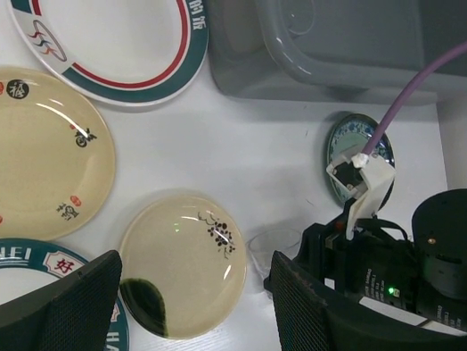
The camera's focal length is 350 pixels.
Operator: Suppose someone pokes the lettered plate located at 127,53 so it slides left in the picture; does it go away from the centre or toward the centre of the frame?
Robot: away from the centre
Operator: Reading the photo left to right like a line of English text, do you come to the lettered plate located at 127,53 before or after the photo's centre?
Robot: before
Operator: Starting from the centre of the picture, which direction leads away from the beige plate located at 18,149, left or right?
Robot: right
